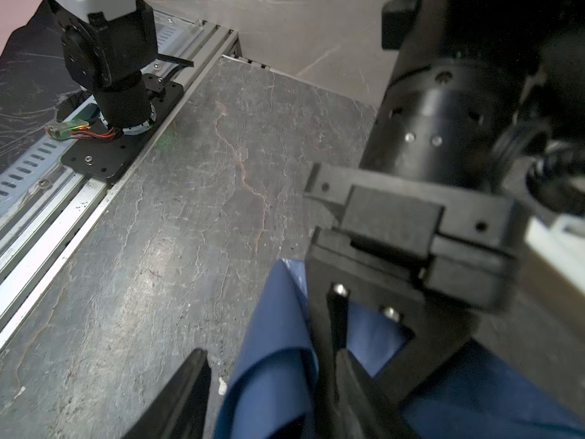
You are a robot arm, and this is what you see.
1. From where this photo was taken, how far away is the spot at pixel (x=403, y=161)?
Approximately 102mm
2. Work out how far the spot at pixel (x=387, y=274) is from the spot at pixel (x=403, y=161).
Approximately 43mm
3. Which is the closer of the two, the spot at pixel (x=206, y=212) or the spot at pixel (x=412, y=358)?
The spot at pixel (x=412, y=358)
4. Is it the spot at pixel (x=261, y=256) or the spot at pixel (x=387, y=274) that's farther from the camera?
The spot at pixel (x=261, y=256)
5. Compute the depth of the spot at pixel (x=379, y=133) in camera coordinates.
Approximately 115mm
